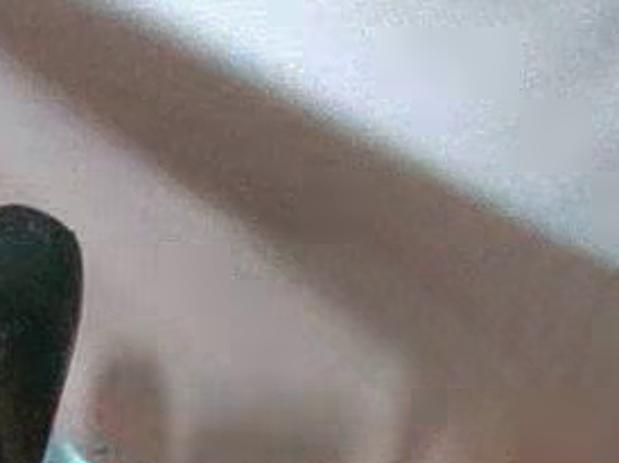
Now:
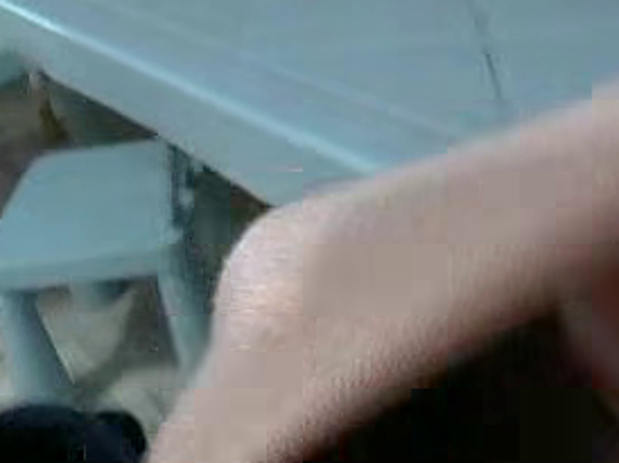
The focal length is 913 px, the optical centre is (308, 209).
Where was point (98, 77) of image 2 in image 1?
out of view
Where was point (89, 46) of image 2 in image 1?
out of view
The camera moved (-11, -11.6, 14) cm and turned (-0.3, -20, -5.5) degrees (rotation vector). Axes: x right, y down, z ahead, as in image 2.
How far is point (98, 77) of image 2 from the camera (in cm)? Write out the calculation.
Match in image 1: out of view, so can't triangulate
Depth by eye ≈ 48.8 cm
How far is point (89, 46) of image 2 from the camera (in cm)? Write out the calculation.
Match in image 1: out of view, so can't triangulate
Depth by eye ≈ 48.3 cm
